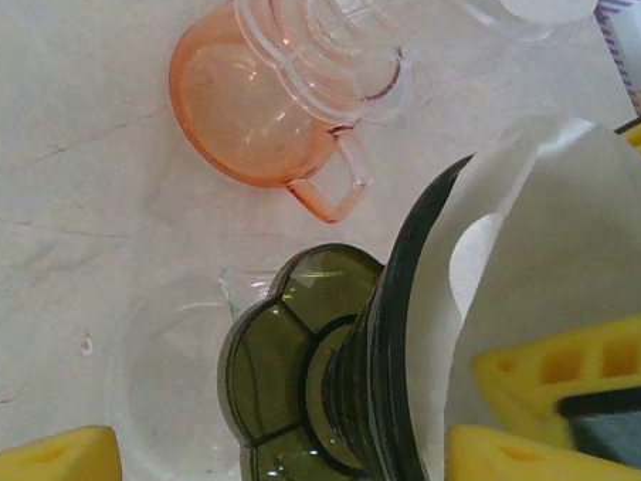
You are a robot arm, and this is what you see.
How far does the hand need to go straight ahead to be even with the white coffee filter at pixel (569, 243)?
4.3 cm.
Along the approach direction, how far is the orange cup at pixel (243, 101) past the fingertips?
24.9 cm.
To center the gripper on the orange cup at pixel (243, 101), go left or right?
Left.
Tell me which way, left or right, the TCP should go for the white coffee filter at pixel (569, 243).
Right.
